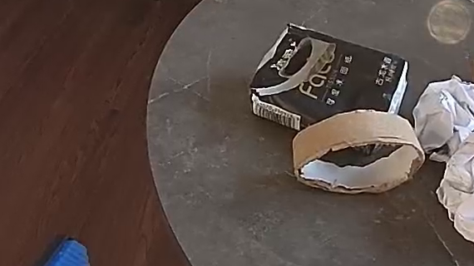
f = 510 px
Suppose the brown cardboard roll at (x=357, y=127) gets flicked horizontally so it crosses the whole picture before leaving. Does it go right or left?
Options: left | right
left
If this photo were printed on thin paper and viewed from the back against a light, which side would the brown cardboard roll be on, left or right?
Options: left | right
left
